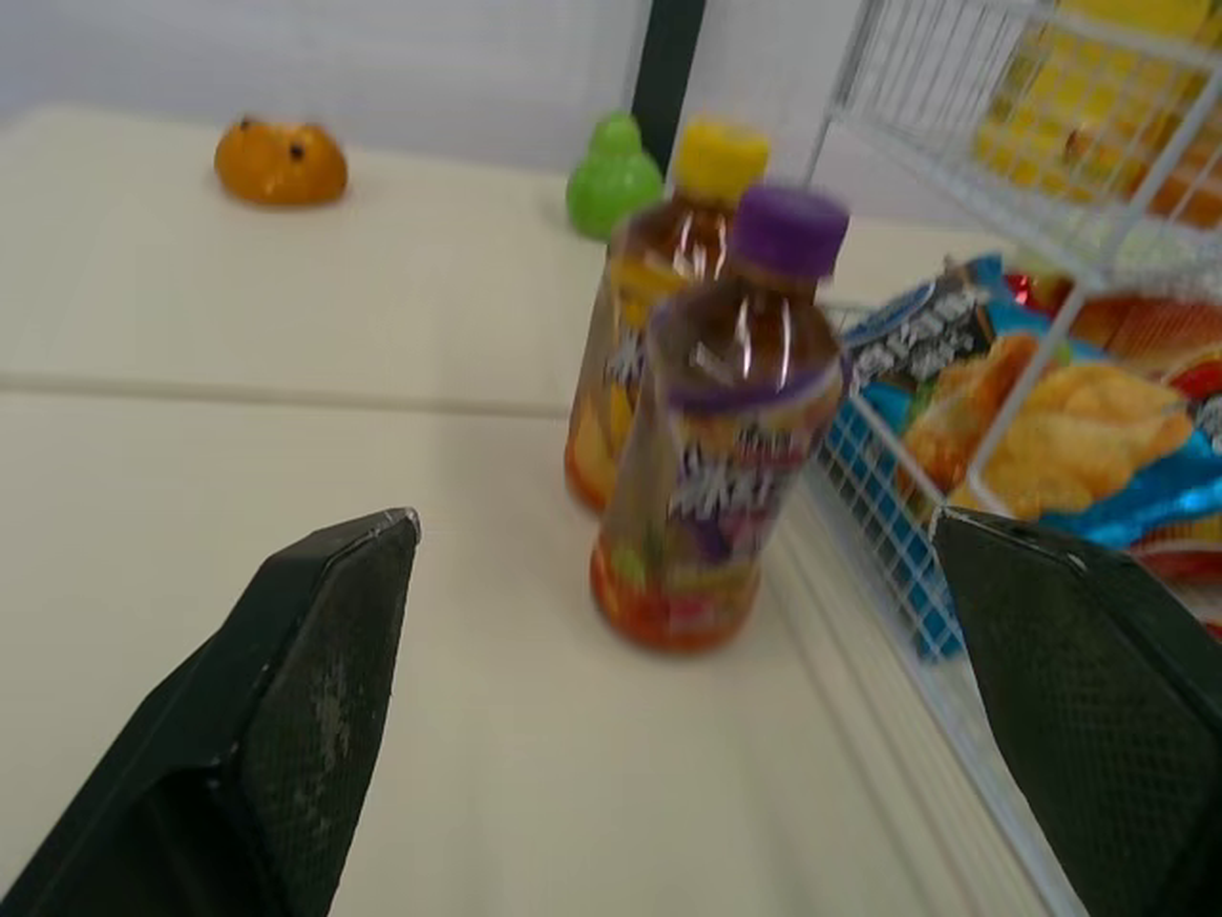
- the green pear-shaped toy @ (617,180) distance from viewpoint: 22 in
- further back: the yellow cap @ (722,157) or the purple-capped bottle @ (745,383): The yellow cap
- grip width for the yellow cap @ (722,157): 1 in
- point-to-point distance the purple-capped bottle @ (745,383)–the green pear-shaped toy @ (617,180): 15 in
